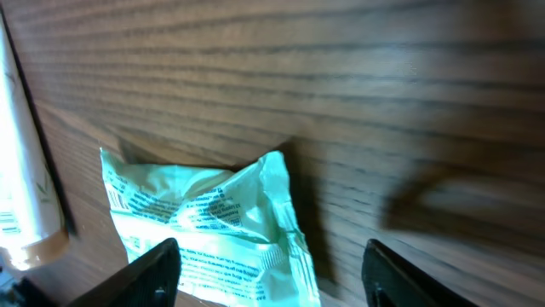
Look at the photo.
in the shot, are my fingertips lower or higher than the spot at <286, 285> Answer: higher
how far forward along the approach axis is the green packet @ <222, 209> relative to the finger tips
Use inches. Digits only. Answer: 0.8
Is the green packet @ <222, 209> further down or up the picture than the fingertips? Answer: up
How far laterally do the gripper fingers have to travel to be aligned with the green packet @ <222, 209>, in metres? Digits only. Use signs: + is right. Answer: -0.019
